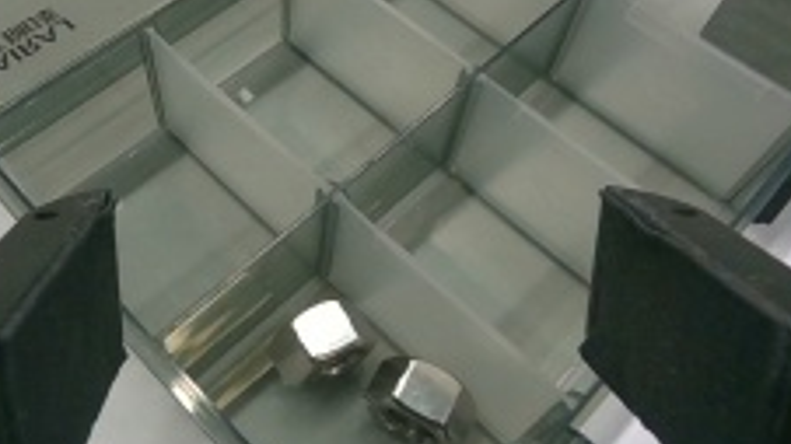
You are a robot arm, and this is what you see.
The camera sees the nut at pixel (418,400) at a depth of 0.160 m.
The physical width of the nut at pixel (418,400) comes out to 0.023 m.
